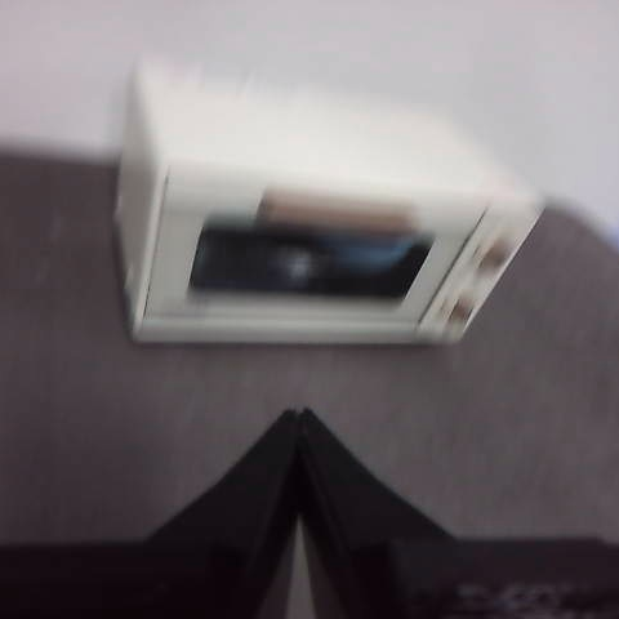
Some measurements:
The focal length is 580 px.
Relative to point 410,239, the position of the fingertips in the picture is lower.
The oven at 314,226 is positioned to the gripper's right.
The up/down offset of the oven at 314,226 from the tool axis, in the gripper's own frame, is 3.4 cm down.
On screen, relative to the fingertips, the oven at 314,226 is higher.
